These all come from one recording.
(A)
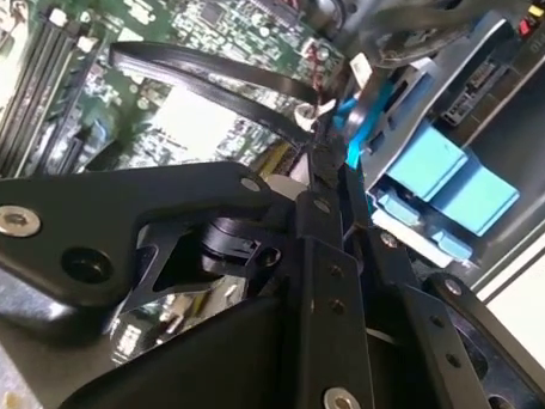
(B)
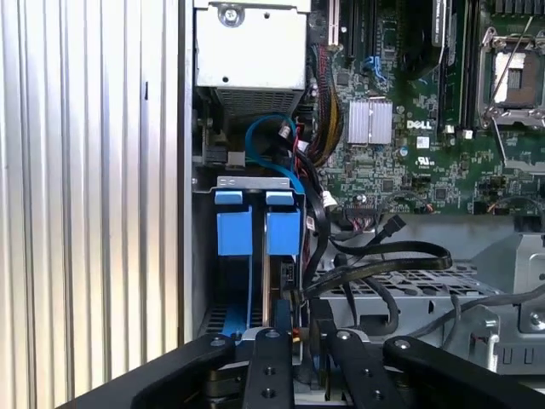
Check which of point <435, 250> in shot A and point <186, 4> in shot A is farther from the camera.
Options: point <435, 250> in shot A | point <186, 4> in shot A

point <186, 4> in shot A

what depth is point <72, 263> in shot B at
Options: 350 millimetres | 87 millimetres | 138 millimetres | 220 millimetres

350 millimetres

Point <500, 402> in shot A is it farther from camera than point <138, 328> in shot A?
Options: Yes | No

No

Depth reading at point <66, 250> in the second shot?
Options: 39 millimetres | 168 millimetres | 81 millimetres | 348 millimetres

348 millimetres

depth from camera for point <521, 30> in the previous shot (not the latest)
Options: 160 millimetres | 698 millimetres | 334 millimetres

160 millimetres

